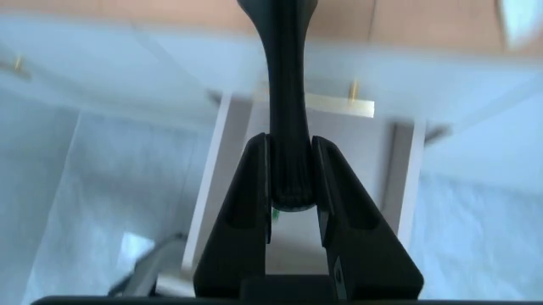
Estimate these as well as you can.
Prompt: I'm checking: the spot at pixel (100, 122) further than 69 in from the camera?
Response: no

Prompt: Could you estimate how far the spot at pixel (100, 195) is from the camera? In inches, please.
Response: 44.4 in

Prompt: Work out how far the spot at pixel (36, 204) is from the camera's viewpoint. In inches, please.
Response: 42.5 in

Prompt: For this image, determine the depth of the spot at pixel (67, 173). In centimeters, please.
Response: 116.4 cm

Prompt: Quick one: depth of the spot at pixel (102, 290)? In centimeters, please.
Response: 109.7 cm

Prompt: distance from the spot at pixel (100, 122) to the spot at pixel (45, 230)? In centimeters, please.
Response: 50.3 cm

